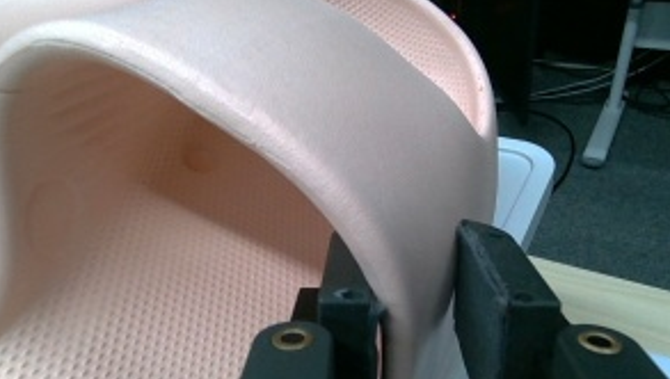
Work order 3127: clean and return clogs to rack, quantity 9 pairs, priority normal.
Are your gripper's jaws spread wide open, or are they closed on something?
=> They are closed on part of the pink object, with one jaw on each side of it.
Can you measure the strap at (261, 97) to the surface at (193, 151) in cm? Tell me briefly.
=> roughly 10.9 centimetres
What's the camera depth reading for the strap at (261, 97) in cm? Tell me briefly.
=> About 7.8 centimetres.
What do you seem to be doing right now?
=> I seem to be gripping a pink, shoe-like item by its edge, probably to pick it up or move it.
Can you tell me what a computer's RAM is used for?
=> RAM temporarily holds the data and programs that a computer is currently using.
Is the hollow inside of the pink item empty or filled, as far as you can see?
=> The part of the inside that I can see looks empty.
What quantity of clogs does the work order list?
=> 9 pairs
